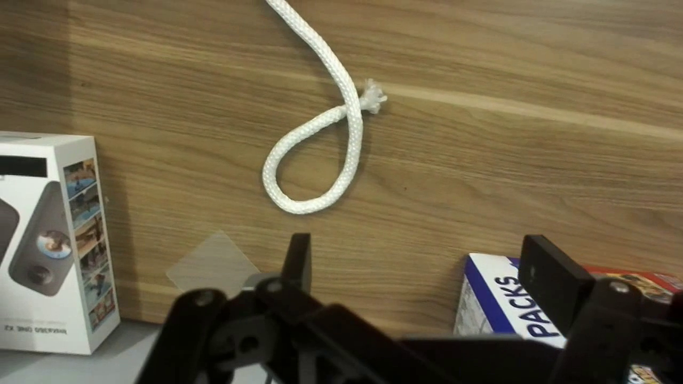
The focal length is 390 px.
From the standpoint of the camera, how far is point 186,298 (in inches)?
4.18

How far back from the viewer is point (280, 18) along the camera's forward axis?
0.375m

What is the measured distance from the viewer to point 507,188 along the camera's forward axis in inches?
16.46

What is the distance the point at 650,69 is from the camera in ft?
1.232

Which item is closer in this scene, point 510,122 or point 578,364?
point 578,364

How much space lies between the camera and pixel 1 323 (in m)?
0.416

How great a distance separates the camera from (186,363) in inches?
3.32

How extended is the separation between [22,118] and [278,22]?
11.58 inches

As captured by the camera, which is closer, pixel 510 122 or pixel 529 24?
pixel 529 24

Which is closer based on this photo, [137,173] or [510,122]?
[510,122]

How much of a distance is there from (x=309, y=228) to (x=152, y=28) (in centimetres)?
25.6

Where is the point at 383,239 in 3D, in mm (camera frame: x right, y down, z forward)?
(46, 51, 440)

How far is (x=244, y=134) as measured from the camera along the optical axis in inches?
16.22

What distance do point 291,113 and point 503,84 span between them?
0.214 metres

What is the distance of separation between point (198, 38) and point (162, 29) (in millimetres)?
36

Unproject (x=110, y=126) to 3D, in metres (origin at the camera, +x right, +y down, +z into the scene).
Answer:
(-0.246, -0.072, 0.415)

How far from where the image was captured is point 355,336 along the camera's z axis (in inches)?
3.42

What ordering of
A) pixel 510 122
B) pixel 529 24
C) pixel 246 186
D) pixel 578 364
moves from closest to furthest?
pixel 578 364 → pixel 529 24 → pixel 510 122 → pixel 246 186

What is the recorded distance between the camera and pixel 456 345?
0.093m

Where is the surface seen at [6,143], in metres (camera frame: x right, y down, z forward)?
(-0.312, -0.047, 0.363)

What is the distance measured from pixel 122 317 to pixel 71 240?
5.73 inches

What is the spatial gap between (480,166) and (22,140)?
0.456 meters

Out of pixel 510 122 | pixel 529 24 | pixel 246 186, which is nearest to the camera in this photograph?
pixel 529 24
